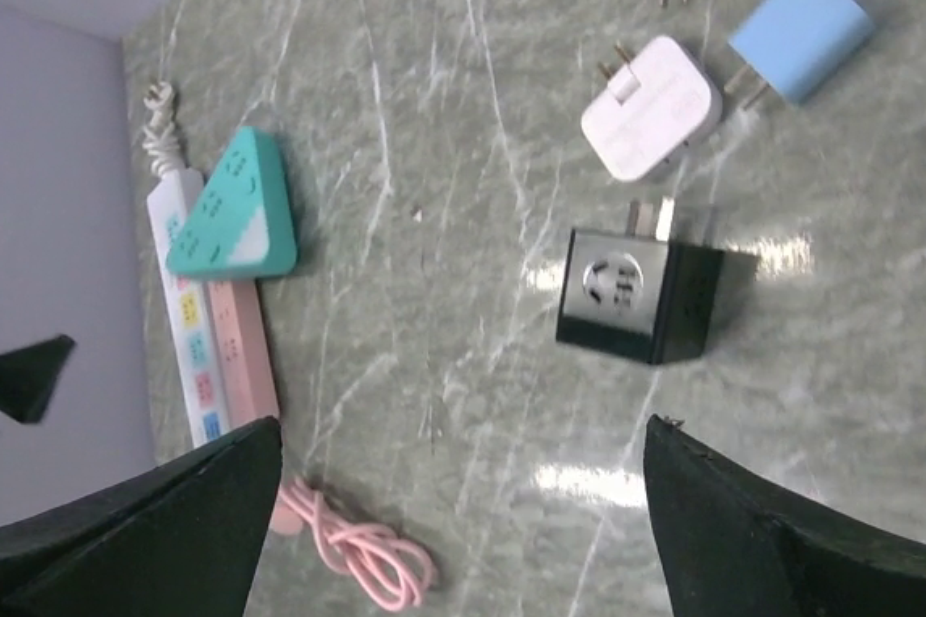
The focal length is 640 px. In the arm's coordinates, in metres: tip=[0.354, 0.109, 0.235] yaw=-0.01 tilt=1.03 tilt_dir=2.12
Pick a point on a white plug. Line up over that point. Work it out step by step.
White plug: at (656, 107)
Spot straight below the gripper: (769, 370)
Gap right in the picture ≈ -0.052 m
Gap up in the picture ≈ 0.134 m
Picture right, in the arm's axes = (cos(yaw), sin(yaw)) = (cos(-0.01), sin(-0.01)) = (1.000, -0.010)
Picture up, in the arm's axes = (-sin(yaw), cos(yaw)) = (0.010, 1.000)
Move = gap right · picture right + gap up · picture up = -0.052 · (1.000, -0.010) + 0.134 · (0.010, 1.000) = (-0.051, 0.135) m
Target = tip + move = (0.354, 0.109) + (-0.051, 0.135) = (0.303, 0.244) m
Length of the move = √((-0.051)² + 0.135²) = 0.144 m
Lined up to begin with (within 0.02 m)? 0.144 ≥ 0.02, so no
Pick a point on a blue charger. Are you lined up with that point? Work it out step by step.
Blue charger: at (808, 26)
Spot straight below the gripper: (769, 370)
Gap right in the picture ≈ 0.022 m
Gap up in the picture ≈ 0.150 m
Picture right, in the arm's axes = (cos(yaw), sin(yaw)) = (cos(-0.01), sin(-0.01)) = (1.000, -0.010)
Picture up, in the arm's axes = (-sin(yaw), cos(yaw)) = (0.010, 1.000)
Move = gap right · picture right + gap up · picture up = 0.022 · (1.000, -0.010) + 0.150 · (0.010, 1.000) = (0.024, 0.150) m
Target = tip + move = (0.354, 0.109) + (0.024, 0.150) = (0.378, 0.259) m
Length of the move = √(0.024² + 0.150²) = 0.152 m
Lined up (within 0.02 m)? 0.152 ≥ 0.02, so no
